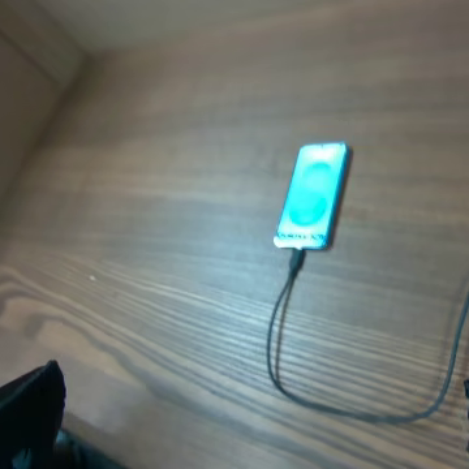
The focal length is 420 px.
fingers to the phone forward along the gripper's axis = 17.0 inches.
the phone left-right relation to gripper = Right.
